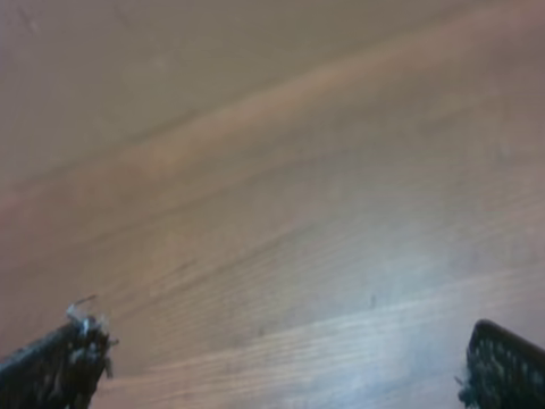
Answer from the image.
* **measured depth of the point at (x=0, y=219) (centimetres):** 67.1
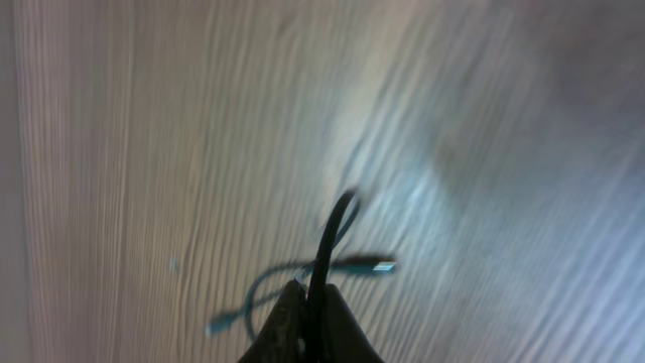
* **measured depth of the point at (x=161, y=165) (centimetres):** 30.8
